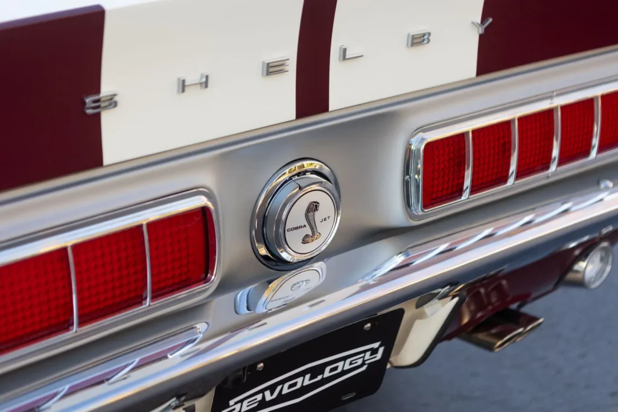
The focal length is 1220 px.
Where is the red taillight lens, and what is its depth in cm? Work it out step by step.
Pixel: (110, 274)
Opposite edges: (86, 324), (132, 227)
Size in pixels = sqrt((132 - 86)^2 + (324 - 227)^2) = 107 px
Actual size: about 12.0 cm
Distance = focal length * actual size / size in pixels = 1220 * 12.0 / 107 = 136.8 cm
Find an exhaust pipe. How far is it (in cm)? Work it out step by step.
Pixel: (502, 330)
Opposite edges: (463, 339), (542, 318)
Size in pixels = sqrt((542 - 463)^2 + (339 - 318)^2) = 82 px
Actual size: about 12.9 cm
Distance = focal length * actual size / size in pixels = 1220 * 12.9 / 82 = 191.9 cm
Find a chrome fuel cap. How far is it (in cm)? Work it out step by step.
Pixel: (296, 213)
Opposite edges: (270, 265), (322, 163)
Size in pixels = sqrt((322 - 270)^2 + (265 - 163)^2) = 114 px
Actual size: about 14.0 cm
Distance = focal length * actual size / size in pixels = 1220 * 14.0 / 114 = 149.8 cm
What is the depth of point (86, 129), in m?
1.298
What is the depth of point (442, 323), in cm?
172.0
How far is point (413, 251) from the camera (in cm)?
160.5
